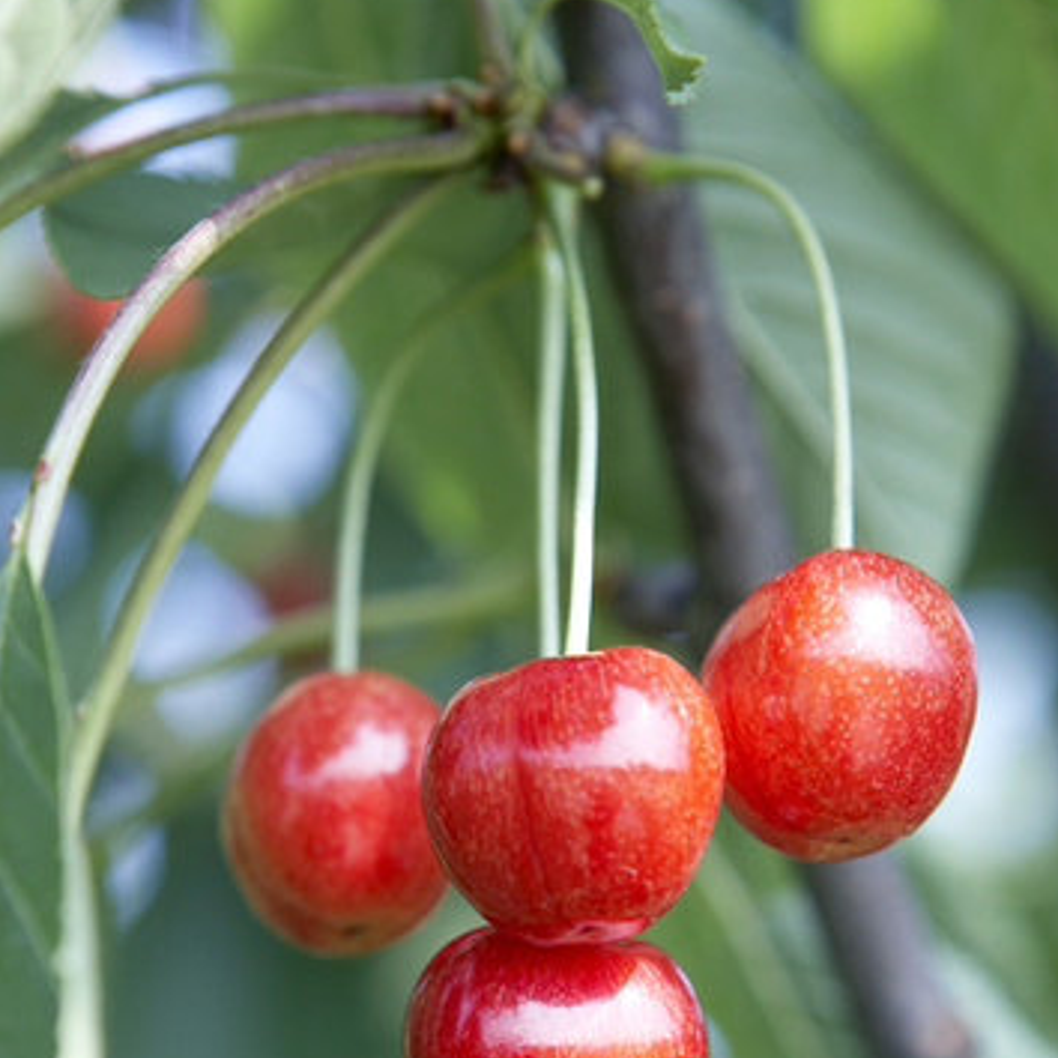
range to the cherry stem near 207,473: 7.7in
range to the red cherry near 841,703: 7.0in
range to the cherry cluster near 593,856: 6.8in
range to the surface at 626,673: 6.9in
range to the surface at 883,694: 7.0in
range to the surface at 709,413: 9.1in
